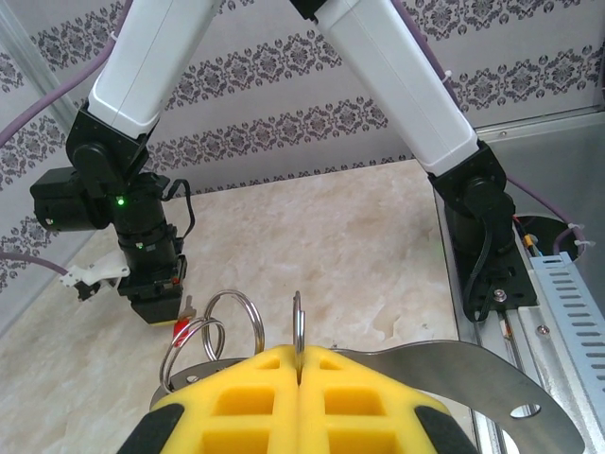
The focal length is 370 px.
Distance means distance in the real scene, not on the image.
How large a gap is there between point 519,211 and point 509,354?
0.217 meters

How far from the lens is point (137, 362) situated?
1.573 feet

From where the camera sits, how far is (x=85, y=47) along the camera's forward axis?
725mm

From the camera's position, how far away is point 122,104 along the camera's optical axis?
324mm

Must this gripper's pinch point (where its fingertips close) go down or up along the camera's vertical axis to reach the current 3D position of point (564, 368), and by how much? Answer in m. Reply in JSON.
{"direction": "down", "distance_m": 0.087}

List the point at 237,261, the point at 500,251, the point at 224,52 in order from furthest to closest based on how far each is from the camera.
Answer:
the point at 224,52, the point at 237,261, the point at 500,251

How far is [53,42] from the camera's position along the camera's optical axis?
0.729 meters

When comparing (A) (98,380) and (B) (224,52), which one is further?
(B) (224,52)

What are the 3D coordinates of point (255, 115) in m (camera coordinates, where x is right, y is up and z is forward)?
(-0.081, 0.230, 0.747)

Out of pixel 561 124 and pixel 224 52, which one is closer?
pixel 561 124

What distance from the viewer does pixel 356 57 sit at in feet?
0.998

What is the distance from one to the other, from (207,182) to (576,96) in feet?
2.397

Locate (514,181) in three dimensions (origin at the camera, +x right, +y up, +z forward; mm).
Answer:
(313, 70, 527)

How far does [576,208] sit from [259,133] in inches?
21.83

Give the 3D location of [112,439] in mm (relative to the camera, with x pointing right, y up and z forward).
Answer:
(-202, -229, 403)

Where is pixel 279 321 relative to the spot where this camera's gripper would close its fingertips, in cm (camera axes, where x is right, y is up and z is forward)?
(-2.2, -7.9, 37.0)

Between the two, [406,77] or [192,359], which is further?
[192,359]

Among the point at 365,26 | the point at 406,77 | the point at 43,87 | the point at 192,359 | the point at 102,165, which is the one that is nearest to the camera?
the point at 365,26

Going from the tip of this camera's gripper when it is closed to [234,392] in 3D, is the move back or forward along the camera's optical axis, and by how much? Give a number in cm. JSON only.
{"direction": "back", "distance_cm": 2.1}

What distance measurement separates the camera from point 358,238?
0.541 meters

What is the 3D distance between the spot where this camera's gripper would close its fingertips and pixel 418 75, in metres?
0.291

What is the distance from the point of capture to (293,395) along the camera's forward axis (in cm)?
6.8

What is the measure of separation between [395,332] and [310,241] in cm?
20.8

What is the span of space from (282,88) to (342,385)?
69.5cm

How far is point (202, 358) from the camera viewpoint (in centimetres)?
45.4

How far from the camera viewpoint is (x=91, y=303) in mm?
614

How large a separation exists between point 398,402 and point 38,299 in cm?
78.5
